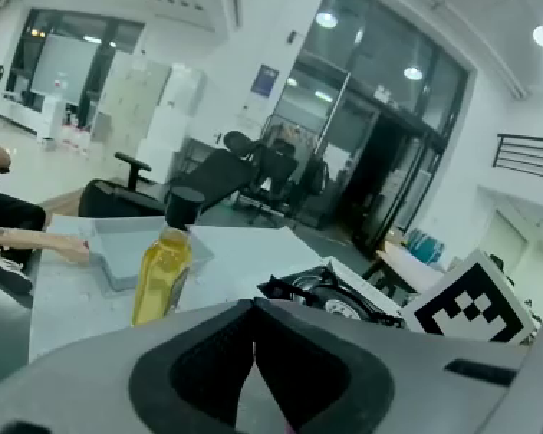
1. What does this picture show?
A gripper faces a white table holding a bottle of yellow liquid, a grey tray, a black object and a black-and-white marker, in a bright room with office chairs and glass doors behind.
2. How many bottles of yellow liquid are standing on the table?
There is one bottle of yellow liquid on the table.
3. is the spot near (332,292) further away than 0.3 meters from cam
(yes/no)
Yes.
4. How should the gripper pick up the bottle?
Grip it gently around its sides and keep it upright.
